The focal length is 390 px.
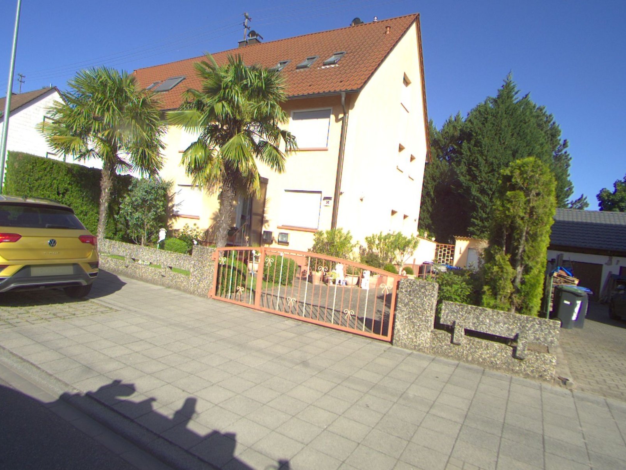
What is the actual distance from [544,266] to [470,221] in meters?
34.6

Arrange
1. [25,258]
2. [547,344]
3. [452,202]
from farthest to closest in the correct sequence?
[452,202] > [25,258] > [547,344]

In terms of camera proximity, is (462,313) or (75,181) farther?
(75,181)

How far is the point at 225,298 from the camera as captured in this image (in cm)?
733

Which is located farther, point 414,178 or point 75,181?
point 414,178

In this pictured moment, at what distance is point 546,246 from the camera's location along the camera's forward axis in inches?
208

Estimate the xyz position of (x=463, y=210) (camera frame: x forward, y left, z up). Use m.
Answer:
(39.20, -14.87, 2.36)

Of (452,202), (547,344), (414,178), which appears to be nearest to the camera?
(547,344)

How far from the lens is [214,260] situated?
737 cm

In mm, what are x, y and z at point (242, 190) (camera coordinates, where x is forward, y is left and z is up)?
(9985, 1843, 1117)

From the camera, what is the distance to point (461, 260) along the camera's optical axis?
24.1 m

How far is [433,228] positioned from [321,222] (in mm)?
28247

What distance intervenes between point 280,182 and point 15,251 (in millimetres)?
9645

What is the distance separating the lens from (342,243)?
11647 millimetres

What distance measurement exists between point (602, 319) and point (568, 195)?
3000cm

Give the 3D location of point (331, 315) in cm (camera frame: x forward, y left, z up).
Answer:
(719, -33, -145)

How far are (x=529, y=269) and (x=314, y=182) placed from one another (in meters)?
8.83

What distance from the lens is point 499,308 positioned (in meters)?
5.10

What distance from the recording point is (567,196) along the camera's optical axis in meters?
38.1

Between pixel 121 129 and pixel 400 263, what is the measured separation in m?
11.1

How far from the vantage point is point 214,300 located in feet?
23.8

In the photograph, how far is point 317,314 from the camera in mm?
7196

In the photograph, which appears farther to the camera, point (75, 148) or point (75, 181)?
point (75, 181)
